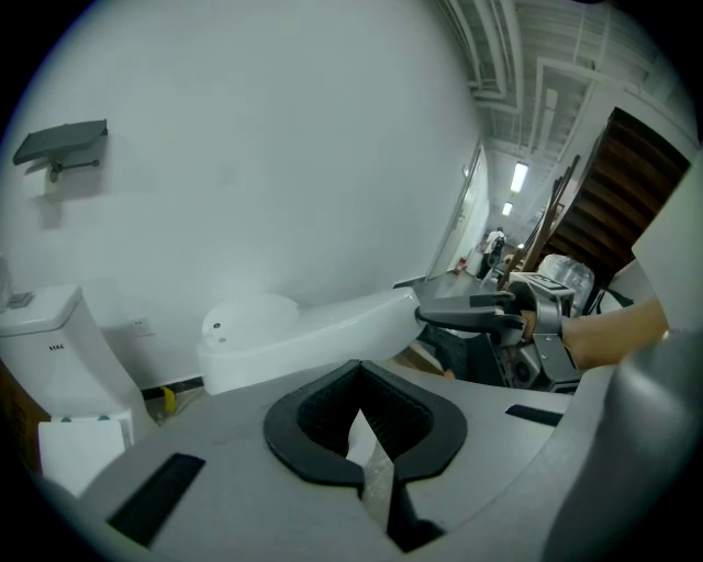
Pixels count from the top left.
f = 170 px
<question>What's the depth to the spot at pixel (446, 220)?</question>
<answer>about 1.849 m</answer>
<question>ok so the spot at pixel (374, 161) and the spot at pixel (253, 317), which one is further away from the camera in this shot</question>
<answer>the spot at pixel (374, 161)</answer>
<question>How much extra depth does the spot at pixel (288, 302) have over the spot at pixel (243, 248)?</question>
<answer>about 0.125 m</answer>
